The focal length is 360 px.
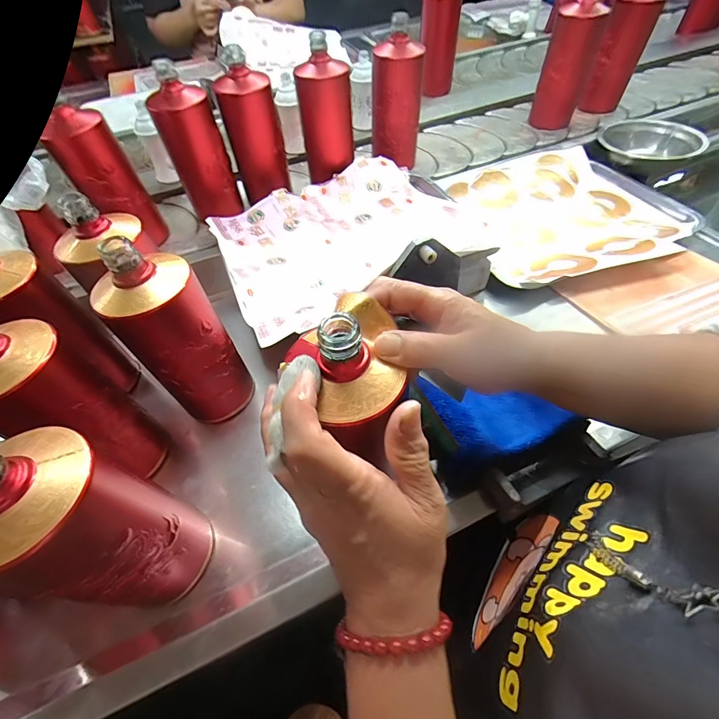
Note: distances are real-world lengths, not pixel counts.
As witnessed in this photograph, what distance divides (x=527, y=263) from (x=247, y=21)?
41.36 inches

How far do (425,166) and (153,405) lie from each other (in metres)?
0.632

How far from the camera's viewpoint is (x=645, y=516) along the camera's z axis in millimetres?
214

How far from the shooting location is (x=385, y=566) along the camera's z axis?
18.6 cm

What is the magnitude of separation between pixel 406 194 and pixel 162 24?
1.276 metres

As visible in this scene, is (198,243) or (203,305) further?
(198,243)

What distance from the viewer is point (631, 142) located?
67.8 cm

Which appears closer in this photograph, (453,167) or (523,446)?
(523,446)

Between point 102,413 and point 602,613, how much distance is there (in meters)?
0.377

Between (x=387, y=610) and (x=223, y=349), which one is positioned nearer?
(x=387, y=610)

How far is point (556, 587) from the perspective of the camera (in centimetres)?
21.3

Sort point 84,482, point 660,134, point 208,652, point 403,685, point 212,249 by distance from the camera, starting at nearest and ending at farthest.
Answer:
point 403,685, point 84,482, point 208,652, point 212,249, point 660,134

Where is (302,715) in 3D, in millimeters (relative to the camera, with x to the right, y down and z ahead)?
(-64, 404, 414)

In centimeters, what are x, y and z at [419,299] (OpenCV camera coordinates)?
(3.8, -3.8, 23.4)

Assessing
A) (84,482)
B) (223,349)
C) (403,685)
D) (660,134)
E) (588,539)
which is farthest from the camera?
(660,134)

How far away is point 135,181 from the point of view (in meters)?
0.540

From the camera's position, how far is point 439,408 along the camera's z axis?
1.129 ft

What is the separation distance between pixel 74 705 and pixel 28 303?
337mm

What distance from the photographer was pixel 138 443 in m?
0.364

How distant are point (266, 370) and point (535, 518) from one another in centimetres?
33.2

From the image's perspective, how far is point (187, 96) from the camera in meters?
0.506

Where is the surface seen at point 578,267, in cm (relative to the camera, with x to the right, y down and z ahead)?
(30.5, -12.9, 50.8)

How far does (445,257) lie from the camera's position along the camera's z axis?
41.5 cm
